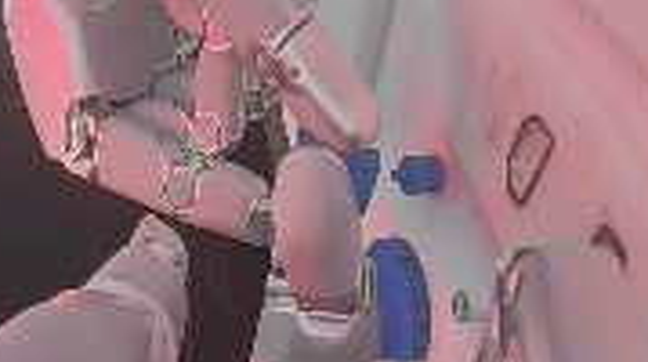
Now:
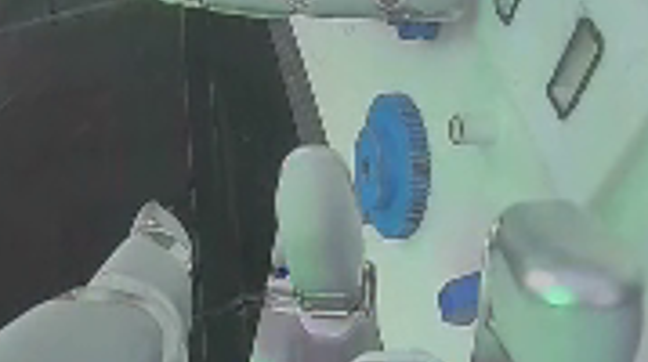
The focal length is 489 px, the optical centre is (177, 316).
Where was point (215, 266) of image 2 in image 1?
[207, 359]
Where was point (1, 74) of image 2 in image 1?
out of view
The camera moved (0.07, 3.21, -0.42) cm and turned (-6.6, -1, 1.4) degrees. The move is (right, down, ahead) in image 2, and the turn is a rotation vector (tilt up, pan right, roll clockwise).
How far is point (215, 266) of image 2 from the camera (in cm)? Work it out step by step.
In image 1: (207, 359)
Lens distortion: too large to triangulate
Depth by eye ≈ 88.2 cm
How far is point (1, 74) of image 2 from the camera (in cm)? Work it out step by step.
In image 1: out of view, so can't triangulate
Depth by eye ≈ 113.2 cm
